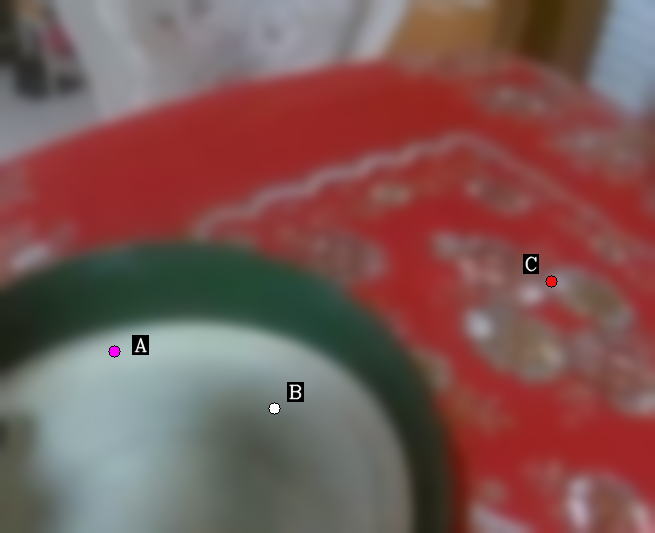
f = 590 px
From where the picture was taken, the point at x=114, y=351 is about 185 millimetres away.
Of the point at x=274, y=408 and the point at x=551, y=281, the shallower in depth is the point at x=274, y=408.
